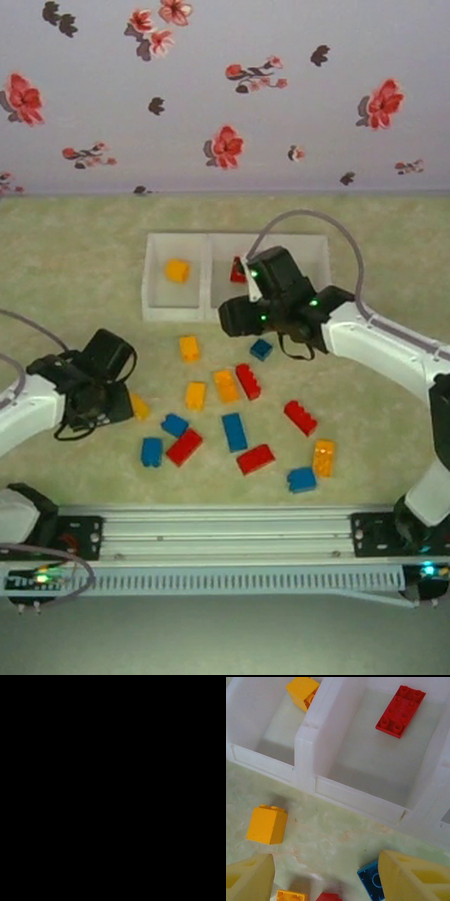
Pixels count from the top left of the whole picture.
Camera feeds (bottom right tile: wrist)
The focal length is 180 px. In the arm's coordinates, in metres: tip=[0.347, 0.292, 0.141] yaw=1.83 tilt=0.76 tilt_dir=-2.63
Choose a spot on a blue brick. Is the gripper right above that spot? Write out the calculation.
Blue brick: pixel (372, 879)
Spot straight below the gripper: (350, 851)
Offset right in the picture ≈ 0.021 m
Offset up in the picture ≈ -0.026 m
Picture right, in the arm's axes = (cos(yaw), sin(yaw)) = (cos(1.83), sin(1.83)) = (-0.256, 0.967)
Picture up, in the arm's axes = (-sin(yaw), cos(yaw)) = (-0.967, -0.256)
Move = offset right × picture right + offset up × picture up = 0.021 × (-0.256, 0.967) + (-0.026) × (-0.967, -0.256) = (0.020, 0.027) m
Goal = tip + move = (0.347, 0.292) + (0.020, 0.027) = (0.367, 0.319) m
Distance to move = √(0.020² + 0.027²) = 0.034 m
Lined up (within 0.02 m)? 0.034 ≥ 0.02, so no
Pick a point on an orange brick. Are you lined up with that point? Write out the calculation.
Orange brick: pixel (303, 688)
Spot straight below the gripper: (350, 851)
Offset right in the picture ≈ -0.045 m
Offset up in the picture ≈ 0.206 m
Picture right, in the arm's axes = (cos(yaw), sin(yaw)) = (cos(1.83), sin(1.83)) = (-0.256, 0.967)
Picture up, in the arm's axes = (-sin(yaw), cos(yaw)) = (-0.967, -0.256)
Move = offset right × picture right + offset up × picture up = -0.045 × (-0.256, 0.967) + 0.206 × (-0.967, -0.256) = (-0.188, -0.096) m
Goal = tip + move = (0.347, 0.292) + (-0.188, -0.096) = (0.159, 0.196) m
Distance to move = √((-0.188)² + (-0.096)²) = 0.211 m
Lined up (within 0.02 m)? 0.211 ≥ 0.02, so no
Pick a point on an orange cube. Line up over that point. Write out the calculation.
Orange cube: pixel (267, 824)
Spot straight below the gripper: (350, 851)
Offset right in the picture ≈ -0.089 m
Offset up in the picture ≈ 0.032 m
Picture right, in the arm's axes = (cos(yaw), sin(yaw)) = (cos(1.83), sin(1.83)) = (-0.256, 0.967)
Picture up, in the arm's axes = (-sin(yaw), cos(yaw)) = (-0.967, -0.256)
Move = offset right × picture right + offset up × picture up = -0.089 × (-0.256, 0.967) + 0.032 × (-0.967, -0.256) = (-0.008, -0.094) m
Goal = tip + move = (0.347, 0.292) + (-0.008, -0.094) = (0.339, 0.198) m
Distance to move = √((-0.008)² + (-0.094)²) = 0.094 m
Lined up already (within 0.02 m)? 0.094 ≥ 0.02, so no
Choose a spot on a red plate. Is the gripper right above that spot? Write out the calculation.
Red plate: pixel (400, 711)
Spot straight below the gripper: (350, 851)
Offset right in the picture ≈ 0.071 m
Offset up in the picture ≈ 0.156 m
Picture right, in the arm's axes = (cos(yaw), sin(yaw)) = (cos(1.83), sin(1.83)) = (-0.256, 0.967)
Picture up, in the arm's axes = (-sin(yaw), cos(yaw)) = (-0.967, -0.256)
Move = offset right × picture right + offset up × picture up = 0.071 × (-0.256, 0.967) + 0.156 × (-0.967, -0.256) = (-0.169, 0.029) m
Goal = tip + move = (0.347, 0.292) + (-0.169, 0.029) = (0.178, 0.321) m
Distance to move = √((-0.169)² + 0.029²) = 0.171 m
Lined up (within 0.02 m)? 0.171 ≥ 0.02, so no
